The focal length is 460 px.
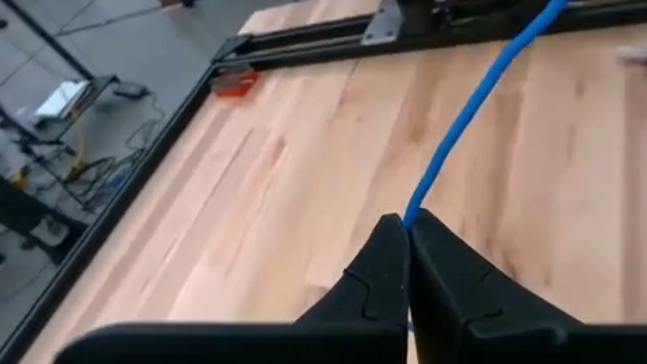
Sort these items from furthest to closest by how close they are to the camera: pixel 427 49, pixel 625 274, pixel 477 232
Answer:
pixel 427 49 → pixel 477 232 → pixel 625 274

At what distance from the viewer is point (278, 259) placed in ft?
1.456

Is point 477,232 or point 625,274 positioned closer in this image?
point 625,274

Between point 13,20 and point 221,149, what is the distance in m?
2.762

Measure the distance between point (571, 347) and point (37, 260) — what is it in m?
2.457

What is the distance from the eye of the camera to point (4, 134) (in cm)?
304.5

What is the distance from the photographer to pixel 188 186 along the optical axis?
0.590 metres

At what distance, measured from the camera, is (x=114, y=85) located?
2697 mm

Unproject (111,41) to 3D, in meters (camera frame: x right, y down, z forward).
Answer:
(-1.559, -1.042, 3.428)

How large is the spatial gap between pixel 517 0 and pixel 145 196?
1.712 ft

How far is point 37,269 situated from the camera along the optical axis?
2.071m

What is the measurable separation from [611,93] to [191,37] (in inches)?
109.23

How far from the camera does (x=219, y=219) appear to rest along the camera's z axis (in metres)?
0.521

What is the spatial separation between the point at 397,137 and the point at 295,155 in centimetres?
12.5

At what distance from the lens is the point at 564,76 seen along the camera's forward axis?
417 millimetres

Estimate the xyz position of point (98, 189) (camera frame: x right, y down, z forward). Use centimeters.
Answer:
(-103.9, 2.9, 220.0)

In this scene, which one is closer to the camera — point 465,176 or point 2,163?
point 465,176

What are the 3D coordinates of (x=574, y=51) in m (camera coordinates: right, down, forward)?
(0.252, -0.130, 0.429)

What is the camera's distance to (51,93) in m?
2.972

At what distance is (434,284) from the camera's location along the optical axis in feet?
0.241

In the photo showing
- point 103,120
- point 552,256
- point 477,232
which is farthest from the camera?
point 103,120

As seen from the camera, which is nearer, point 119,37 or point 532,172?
point 532,172

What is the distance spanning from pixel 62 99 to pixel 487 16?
8.708ft
